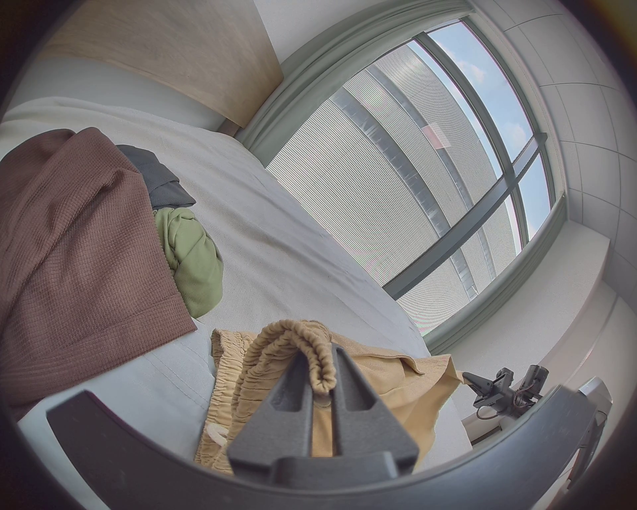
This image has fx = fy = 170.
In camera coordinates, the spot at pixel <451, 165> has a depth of 101 cm.
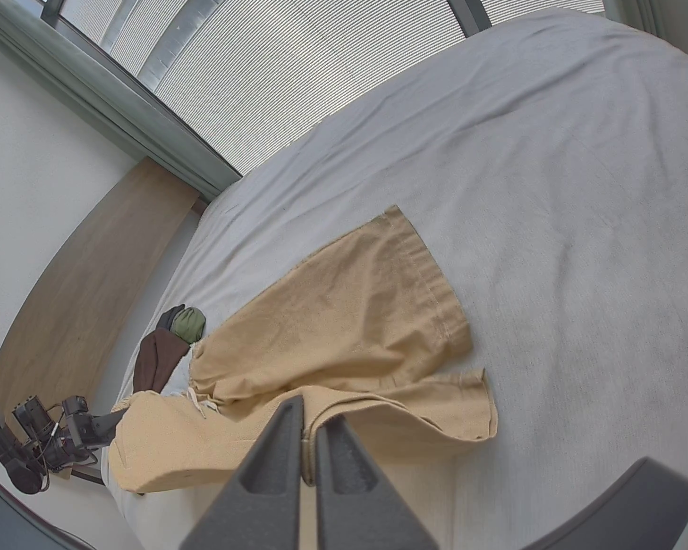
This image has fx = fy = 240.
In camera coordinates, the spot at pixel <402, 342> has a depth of 24 cm.
